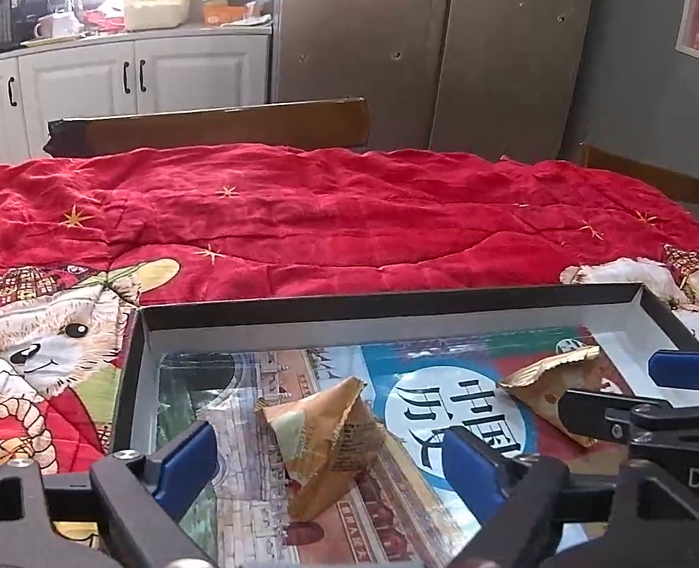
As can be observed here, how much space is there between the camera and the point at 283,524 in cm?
17.5

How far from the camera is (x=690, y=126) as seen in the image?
985 millimetres

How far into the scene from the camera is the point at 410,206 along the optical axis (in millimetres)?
416

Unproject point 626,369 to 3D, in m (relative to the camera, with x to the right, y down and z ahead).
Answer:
(0.175, 0.051, 0.271)

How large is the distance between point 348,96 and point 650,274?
41.76 inches

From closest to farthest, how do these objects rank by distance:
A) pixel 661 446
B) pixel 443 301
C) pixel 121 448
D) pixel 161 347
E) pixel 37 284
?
1. pixel 661 446
2. pixel 121 448
3. pixel 161 347
4. pixel 443 301
5. pixel 37 284

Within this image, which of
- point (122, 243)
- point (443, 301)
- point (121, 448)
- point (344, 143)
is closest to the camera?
point (121, 448)

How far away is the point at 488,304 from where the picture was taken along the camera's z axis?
0.27 m

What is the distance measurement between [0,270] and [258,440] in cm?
24.4

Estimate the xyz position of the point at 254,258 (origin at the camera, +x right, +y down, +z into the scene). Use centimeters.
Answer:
(-6.6, -1.8, 34.1)

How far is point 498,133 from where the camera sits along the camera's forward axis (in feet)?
4.55

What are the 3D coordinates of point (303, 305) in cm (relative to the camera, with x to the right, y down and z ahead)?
(-2.3, 1.1, 24.5)

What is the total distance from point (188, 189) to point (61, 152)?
0.32m

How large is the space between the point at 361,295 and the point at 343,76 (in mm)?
1138

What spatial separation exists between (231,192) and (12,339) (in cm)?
22.1

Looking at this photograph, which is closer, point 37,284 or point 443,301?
point 443,301

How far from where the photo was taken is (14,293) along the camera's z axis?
0.28 meters

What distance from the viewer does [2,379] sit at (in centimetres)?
21.8

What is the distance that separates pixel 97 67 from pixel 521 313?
64.67 inches

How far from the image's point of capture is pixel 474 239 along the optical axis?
39.6 centimetres

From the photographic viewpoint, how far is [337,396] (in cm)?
17.6

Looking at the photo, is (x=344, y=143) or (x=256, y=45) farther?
(x=256, y=45)

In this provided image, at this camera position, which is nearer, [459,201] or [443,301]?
[443,301]
